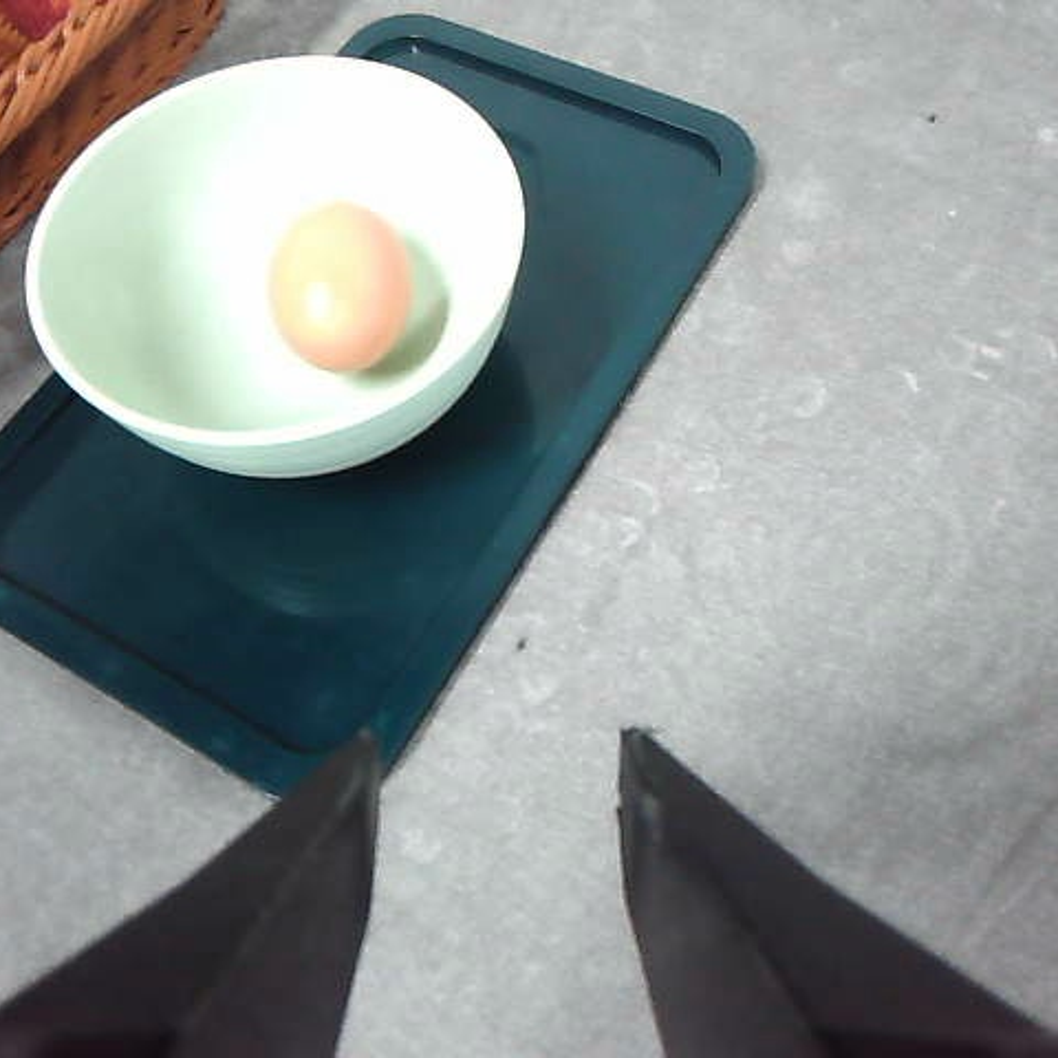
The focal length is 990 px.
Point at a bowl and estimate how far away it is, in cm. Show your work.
Location: (159, 230)
Opposite edges: (58, 186), (497, 332)
Size in pixels = √((497 - 58)² + (332 - 186)²) = 463 px
Real size ≈ 12.8 cm
Depth = focal length × real size / size in pixels = 990 × 12.8 / 463 = 27.4 cm
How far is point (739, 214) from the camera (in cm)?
33.6
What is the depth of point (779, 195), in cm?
33.9
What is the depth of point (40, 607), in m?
0.28
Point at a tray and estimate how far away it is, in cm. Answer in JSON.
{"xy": [272, 618], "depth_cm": 28.2}
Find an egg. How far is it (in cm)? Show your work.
Location: (340, 270)
Opposite edges: (340, 203), (340, 371)
Size in pixels = 371 - 203 = 168 px
Real size ≈ 4.8 cm
Depth = focal length × real size / size in pixels = 990 × 4.8 / 168 = 28.3 cm
